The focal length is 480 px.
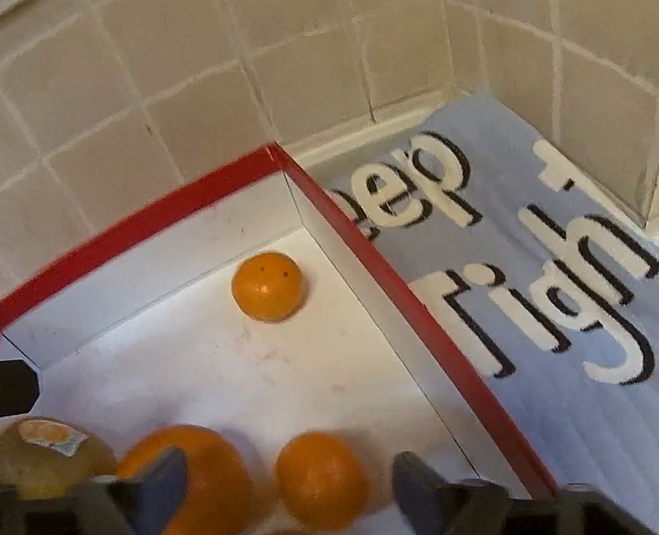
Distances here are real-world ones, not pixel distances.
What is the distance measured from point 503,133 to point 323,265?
134 mm

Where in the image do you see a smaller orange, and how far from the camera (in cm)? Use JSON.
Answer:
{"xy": [321, 480], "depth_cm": 16.4}

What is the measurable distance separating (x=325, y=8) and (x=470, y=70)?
0.11m

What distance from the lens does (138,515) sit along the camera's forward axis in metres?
0.09

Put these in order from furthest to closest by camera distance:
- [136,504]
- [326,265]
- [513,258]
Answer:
[326,265]
[513,258]
[136,504]

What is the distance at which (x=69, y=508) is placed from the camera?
0.07 meters

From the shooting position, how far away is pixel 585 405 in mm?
190

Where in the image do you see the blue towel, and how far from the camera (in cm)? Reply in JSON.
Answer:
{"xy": [642, 434], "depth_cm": 16.9}

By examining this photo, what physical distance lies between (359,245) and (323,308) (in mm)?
67

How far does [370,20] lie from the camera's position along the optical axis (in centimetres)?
29.8

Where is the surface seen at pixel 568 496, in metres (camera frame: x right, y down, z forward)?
(0.047, 0.042, 0.077)

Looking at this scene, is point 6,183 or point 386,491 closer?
point 386,491

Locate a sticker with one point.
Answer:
[42,433]

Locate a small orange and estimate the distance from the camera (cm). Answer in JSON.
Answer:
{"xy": [267, 287], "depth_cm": 24.9}

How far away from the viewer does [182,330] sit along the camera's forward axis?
0.28m

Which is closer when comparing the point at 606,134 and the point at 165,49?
the point at 606,134

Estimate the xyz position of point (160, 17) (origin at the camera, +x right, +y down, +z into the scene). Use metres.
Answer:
(-0.096, -0.154, 0.249)

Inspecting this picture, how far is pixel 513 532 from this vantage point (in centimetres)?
7.5

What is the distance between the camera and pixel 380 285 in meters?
0.20

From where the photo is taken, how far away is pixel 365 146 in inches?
13.31

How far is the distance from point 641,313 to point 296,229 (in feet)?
0.70
